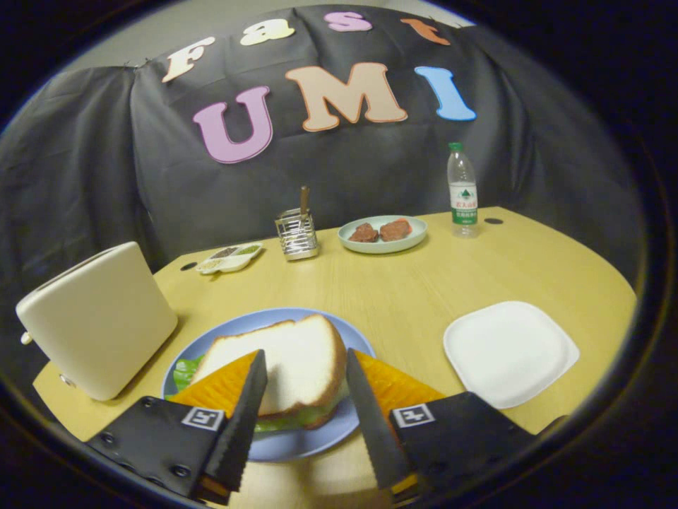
From where this photo was taken, how far away is point (462, 201) in cm? Digits only.
43.8
Let me check the distance from point (331, 253) to point (246, 106). In cm, please. Digits only.
70.6
Does point (292, 309) lie farther from the camera than point (425, 170)? Answer yes or no.
no
Does point (331, 253) or point (383, 211) sit farther from the camera?
point (383, 211)
What's the z-distance of point (246, 106) from the camera in cm? Digits only.
63.2
What distance separates point (253, 216) from the camera in cm? Digits only.
78.8
